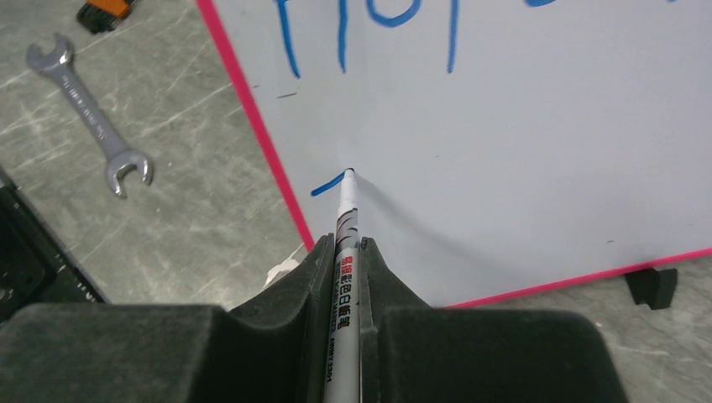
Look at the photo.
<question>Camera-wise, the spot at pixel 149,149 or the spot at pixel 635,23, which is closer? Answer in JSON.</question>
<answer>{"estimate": "spot at pixel 635,23"}</answer>
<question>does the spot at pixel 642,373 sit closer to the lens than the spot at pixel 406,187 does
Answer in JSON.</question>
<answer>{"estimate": false}</answer>
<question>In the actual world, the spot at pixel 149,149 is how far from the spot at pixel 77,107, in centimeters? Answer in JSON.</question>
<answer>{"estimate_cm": 9.6}</answer>
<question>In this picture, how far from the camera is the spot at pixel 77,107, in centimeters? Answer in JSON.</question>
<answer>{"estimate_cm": 36.3}</answer>
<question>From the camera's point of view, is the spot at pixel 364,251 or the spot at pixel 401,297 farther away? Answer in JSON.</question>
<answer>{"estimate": "spot at pixel 364,251"}</answer>
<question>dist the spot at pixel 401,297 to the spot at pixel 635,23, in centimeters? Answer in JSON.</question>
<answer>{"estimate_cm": 15.7}</answer>
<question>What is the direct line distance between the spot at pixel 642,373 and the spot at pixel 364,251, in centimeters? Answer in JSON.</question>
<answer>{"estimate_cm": 25.9}</answer>
